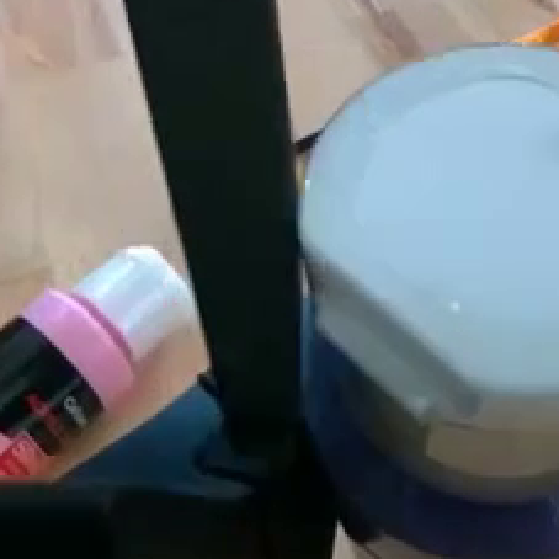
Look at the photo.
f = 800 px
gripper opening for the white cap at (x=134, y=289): 2.6 cm.
